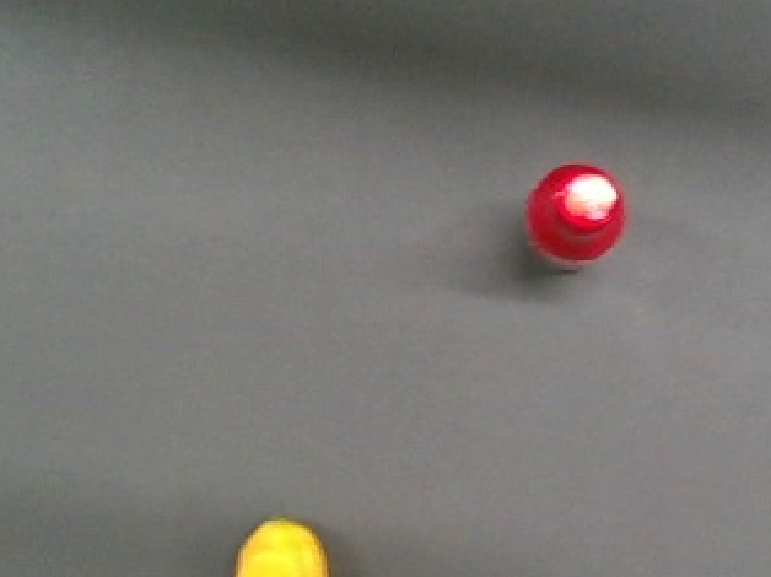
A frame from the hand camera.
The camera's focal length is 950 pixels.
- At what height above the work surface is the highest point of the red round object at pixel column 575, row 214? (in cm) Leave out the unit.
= 18.3
